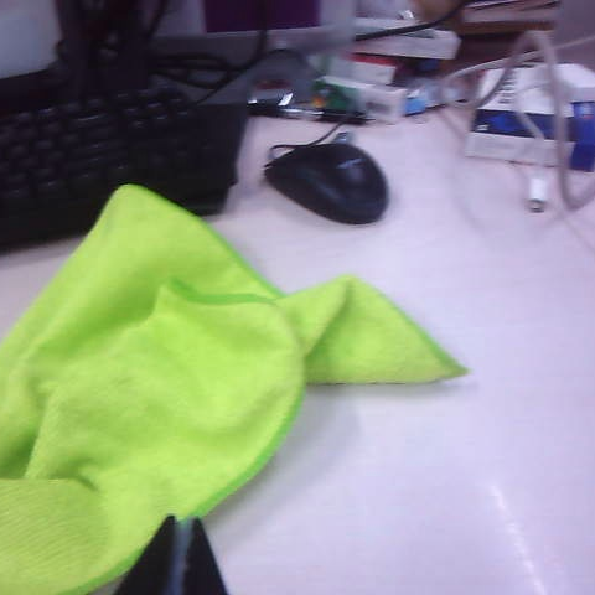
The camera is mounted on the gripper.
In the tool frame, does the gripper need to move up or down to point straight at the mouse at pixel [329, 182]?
down
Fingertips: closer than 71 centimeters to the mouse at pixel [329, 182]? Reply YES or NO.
YES
